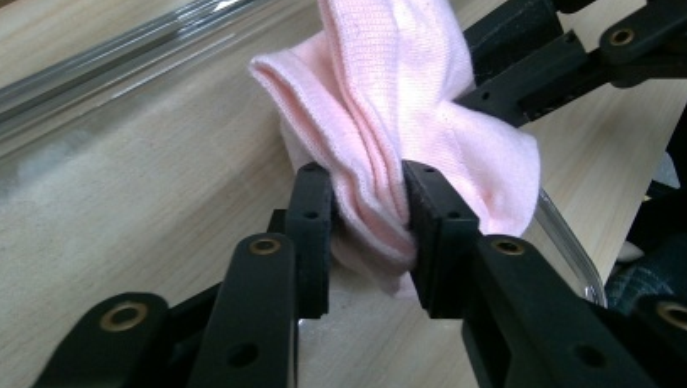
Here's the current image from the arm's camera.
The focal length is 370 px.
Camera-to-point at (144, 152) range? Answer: 10.5 cm, roughly.
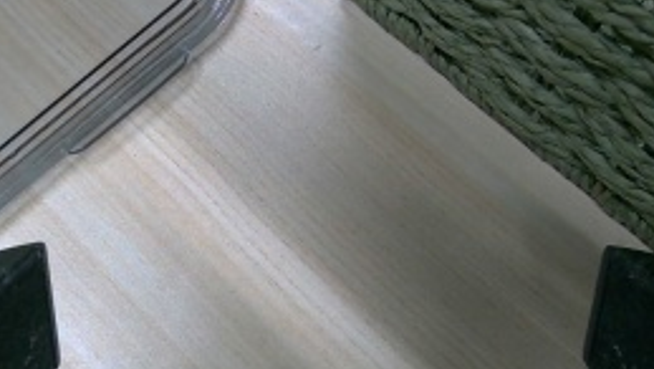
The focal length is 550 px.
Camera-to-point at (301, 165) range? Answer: 14.4 cm, roughly.
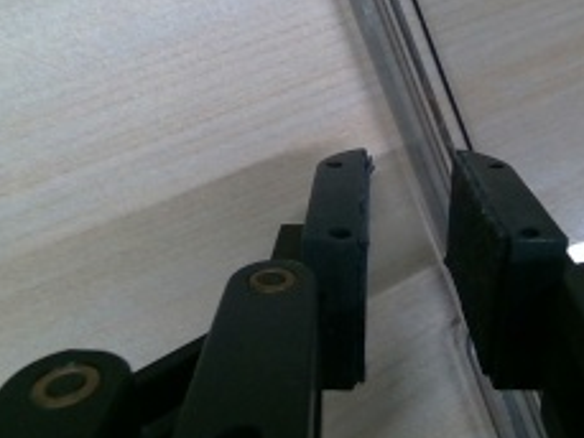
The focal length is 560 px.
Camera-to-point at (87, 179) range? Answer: 11.3 cm, roughly.
